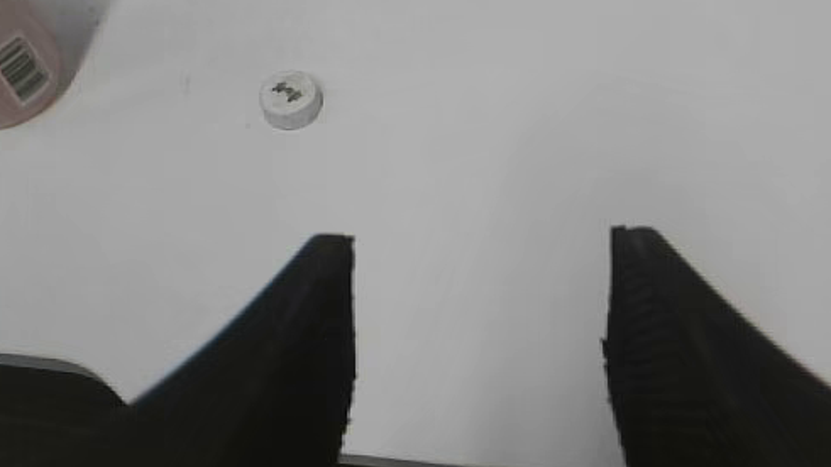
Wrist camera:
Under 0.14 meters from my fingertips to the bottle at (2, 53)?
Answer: no
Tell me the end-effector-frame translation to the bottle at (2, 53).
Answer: left by 0.215 meters, down by 0.057 meters, forward by 0.266 meters
